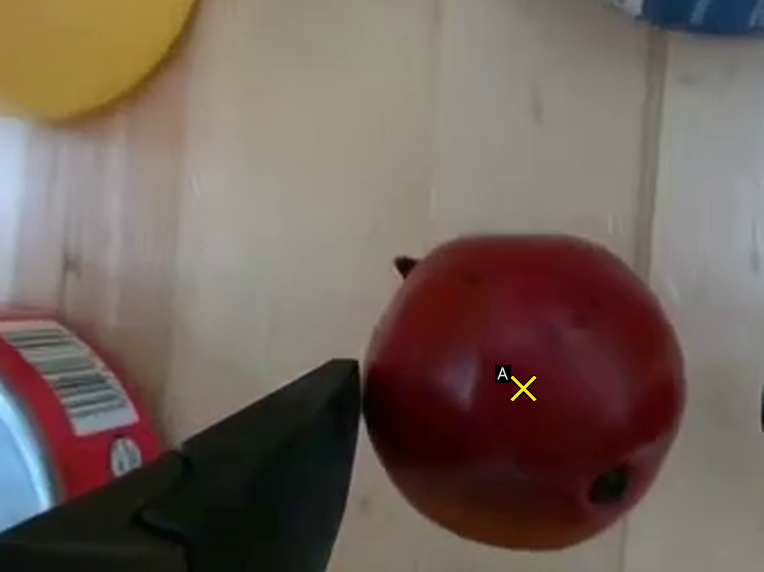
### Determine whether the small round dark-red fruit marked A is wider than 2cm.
yes

